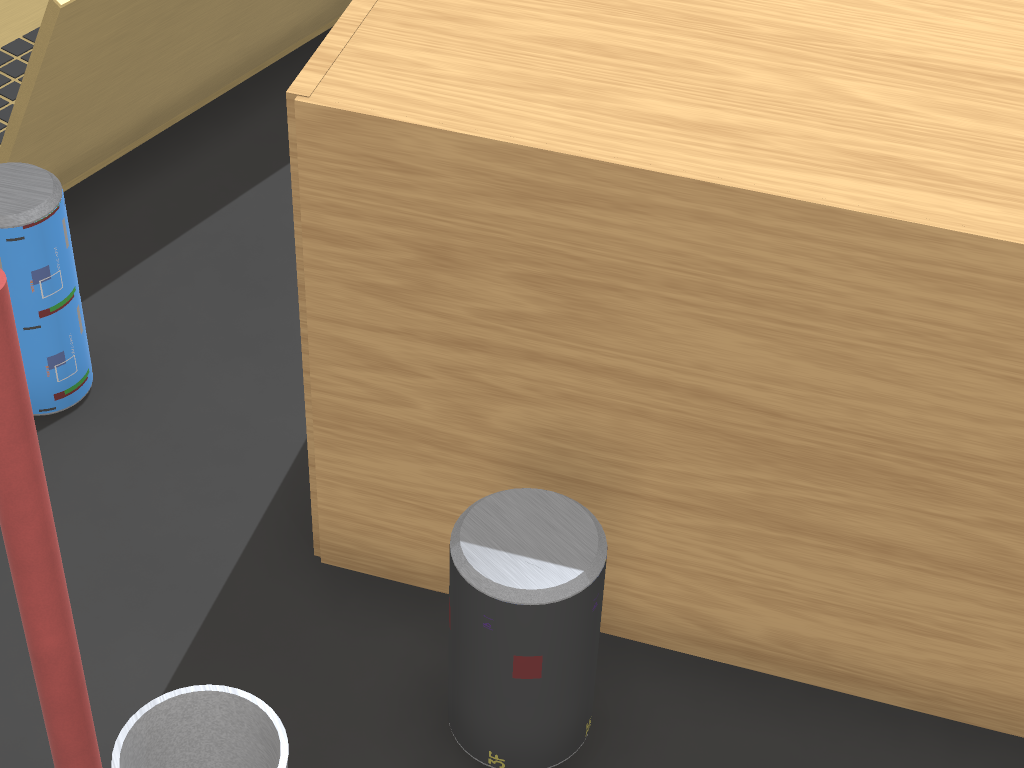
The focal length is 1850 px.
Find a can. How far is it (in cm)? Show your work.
Location: (43, 287)
Edge pixels: (20, 163), (61, 410)
Apparent span = sqrt((61 - 20)^2 + (410 - 163)^2) = 250 px
Physical span ≈ 13.7 cm
Distance from the camera = focal length * physical span / apparent span = 1850 * 13.7 / 250 = 101.4 cm
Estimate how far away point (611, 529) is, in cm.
84.5
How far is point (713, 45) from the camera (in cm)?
78.0
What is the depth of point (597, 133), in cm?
72.8
